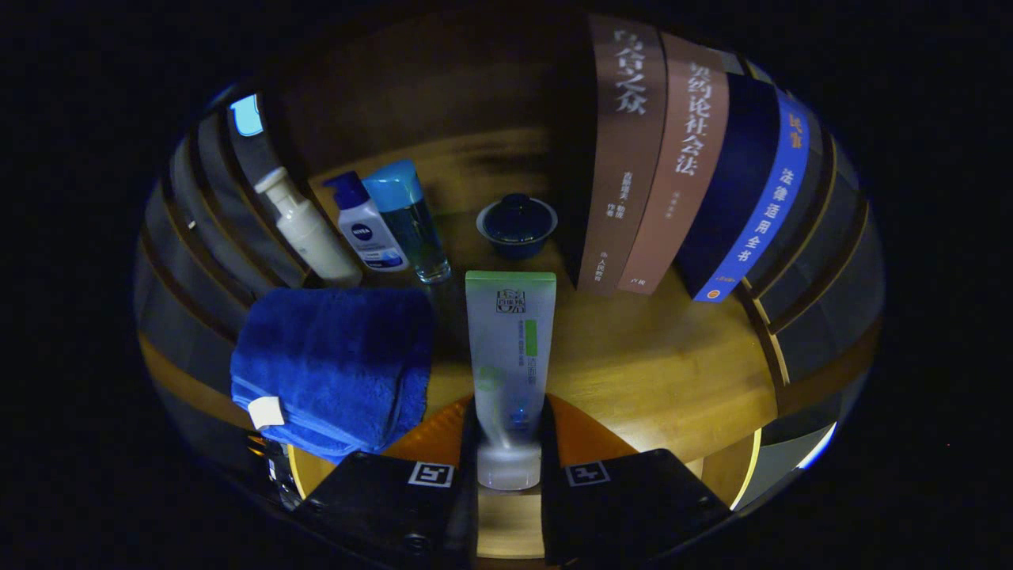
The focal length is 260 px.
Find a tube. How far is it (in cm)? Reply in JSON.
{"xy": [510, 356], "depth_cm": 9.9}
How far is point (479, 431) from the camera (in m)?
0.110
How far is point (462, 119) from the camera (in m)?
0.208
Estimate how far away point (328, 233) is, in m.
0.204
